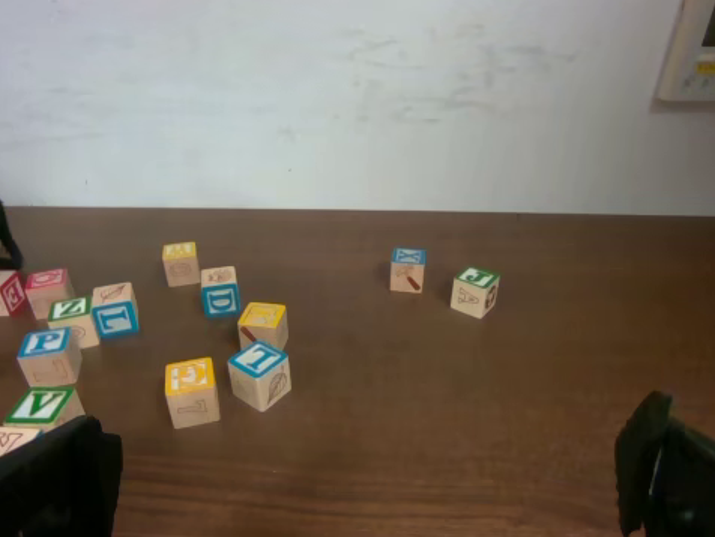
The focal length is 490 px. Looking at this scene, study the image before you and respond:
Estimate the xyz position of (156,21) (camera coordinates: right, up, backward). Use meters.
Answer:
(-0.222, 0.273, -0.530)

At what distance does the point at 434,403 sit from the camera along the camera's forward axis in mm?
341

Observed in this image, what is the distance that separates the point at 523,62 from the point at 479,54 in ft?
0.165

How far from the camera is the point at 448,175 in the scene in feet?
2.028

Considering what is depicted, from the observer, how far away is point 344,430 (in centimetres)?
31.9

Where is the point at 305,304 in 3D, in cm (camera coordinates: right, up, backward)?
(-4.8, -3.3, -44.7)

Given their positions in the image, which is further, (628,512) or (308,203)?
(308,203)

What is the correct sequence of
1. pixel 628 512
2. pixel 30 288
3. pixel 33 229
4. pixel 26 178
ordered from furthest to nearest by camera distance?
1. pixel 26 178
2. pixel 33 229
3. pixel 30 288
4. pixel 628 512

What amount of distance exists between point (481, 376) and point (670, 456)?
0.964ft

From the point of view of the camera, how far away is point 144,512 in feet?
0.869

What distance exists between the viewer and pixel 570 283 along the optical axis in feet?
1.596

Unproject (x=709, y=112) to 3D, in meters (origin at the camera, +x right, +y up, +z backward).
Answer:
(0.412, 0.183, -0.577)

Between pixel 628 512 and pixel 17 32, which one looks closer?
pixel 628 512

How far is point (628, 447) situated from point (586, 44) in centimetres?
56.7

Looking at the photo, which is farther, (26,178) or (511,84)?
(26,178)

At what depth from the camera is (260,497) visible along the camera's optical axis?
0.275 m

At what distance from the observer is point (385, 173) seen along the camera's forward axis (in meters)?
0.617

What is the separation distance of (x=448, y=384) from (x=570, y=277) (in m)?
0.217

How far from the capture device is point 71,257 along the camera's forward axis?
0.517m

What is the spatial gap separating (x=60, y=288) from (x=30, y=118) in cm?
29.6

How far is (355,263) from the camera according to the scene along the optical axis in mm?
514

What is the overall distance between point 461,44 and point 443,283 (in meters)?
0.272

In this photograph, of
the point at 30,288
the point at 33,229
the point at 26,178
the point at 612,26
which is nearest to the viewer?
the point at 30,288
